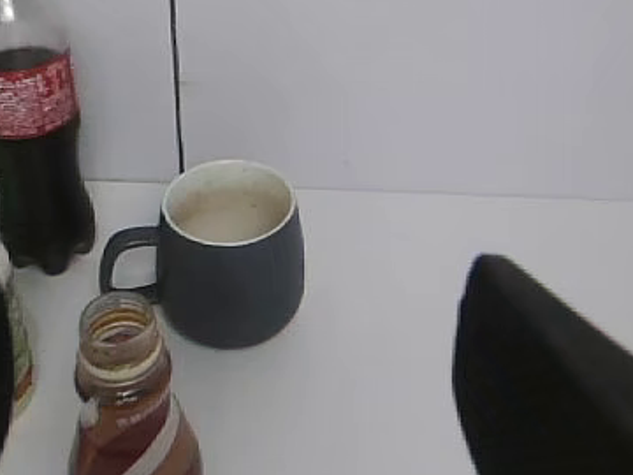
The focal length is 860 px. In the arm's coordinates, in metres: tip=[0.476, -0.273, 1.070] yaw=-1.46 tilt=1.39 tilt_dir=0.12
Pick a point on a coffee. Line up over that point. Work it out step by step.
Coffee: pixel (138, 454)
Where the gripper would land: below the picture
Offset right in the picture ≈ -0.044 m
Offset up in the picture ≈ 0.121 m
Picture right, in the arm's axes = (cos(yaw), sin(yaw)) = (cos(-1.46), sin(-1.46)) = (0.111, -0.994)
Picture up, in the arm's axes = (-sin(yaw), cos(yaw)) = (0.994, 0.111)
Move = offset right · picture right + offset up · picture up = -0.044 · (0.111, -0.994) + 0.121 · (0.994, 0.111) = (0.115, 0.057) m
Goal = tip + move = (0.476, -0.273) + (0.115, 0.057) = (0.591, -0.216) m
Length of the move = √(0.115² + 0.057²) = 0.128 m
Lined up before moving (within 0.02 m)? 0.128 ≥ 0.02, so no
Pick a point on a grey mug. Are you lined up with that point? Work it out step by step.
Grey mug: pixel (225, 252)
Where the gripper would land: below the picture
Offset right in the picture ≈ -0.010 m
Offset up in the picture ≈ 0.255 m
Picture right, in the arm's axes = (cos(yaw), sin(yaw)) = (cos(-1.46), sin(-1.46)) = (0.111, -0.994)
Picture up, in the arm's axes = (-sin(yaw), cos(yaw)) = (0.994, 0.111)
Move = offset right · picture right + offset up · picture up = -0.010 · (0.111, -0.994) + 0.255 · (0.994, 0.111) = (0.252, 0.038) m
Goal = tip + move = (0.476, -0.273) + (0.252, 0.038) = (0.728, -0.235) m
Length of the move = √(0.252² + 0.038²) = 0.255 m
Lined up (within 0.02 m)? 0.255 ≥ 0.02, so no
